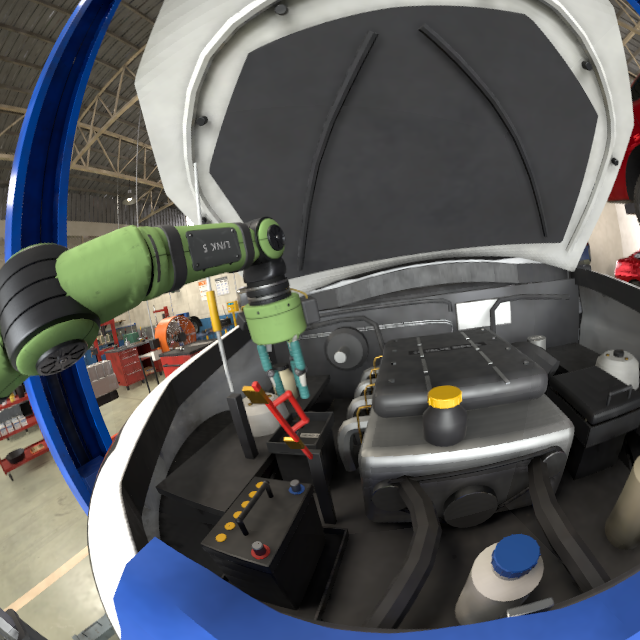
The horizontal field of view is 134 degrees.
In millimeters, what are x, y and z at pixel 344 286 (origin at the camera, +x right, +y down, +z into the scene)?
(105, -143, 1159)

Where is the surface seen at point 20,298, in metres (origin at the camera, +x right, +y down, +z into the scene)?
(-0.202, -0.014, 0.103)

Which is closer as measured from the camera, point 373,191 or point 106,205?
point 373,191

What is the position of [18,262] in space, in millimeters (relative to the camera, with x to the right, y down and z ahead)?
(-215, -41, 105)

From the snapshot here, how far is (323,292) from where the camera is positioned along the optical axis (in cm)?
121.0

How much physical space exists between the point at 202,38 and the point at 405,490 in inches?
38.19

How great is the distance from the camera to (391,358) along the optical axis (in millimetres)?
797

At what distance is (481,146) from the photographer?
0.537 m

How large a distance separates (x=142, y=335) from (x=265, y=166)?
254.38 inches

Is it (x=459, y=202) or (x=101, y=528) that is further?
(x=459, y=202)

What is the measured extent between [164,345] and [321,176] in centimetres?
344.8

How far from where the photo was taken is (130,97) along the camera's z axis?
4.206m

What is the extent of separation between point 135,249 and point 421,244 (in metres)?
0.938

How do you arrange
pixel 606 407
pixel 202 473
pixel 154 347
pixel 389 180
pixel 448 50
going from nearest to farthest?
pixel 448 50
pixel 606 407
pixel 202 473
pixel 389 180
pixel 154 347

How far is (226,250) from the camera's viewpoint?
0.279 m

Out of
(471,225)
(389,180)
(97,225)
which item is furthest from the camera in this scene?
(97,225)

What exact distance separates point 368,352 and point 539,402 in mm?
790

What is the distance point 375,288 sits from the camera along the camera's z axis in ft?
3.678

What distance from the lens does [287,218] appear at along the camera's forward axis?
2.721 ft

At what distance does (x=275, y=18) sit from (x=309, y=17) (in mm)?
66

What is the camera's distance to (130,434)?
0.444 meters

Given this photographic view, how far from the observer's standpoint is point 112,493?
0.294 metres

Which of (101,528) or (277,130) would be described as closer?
(101,528)
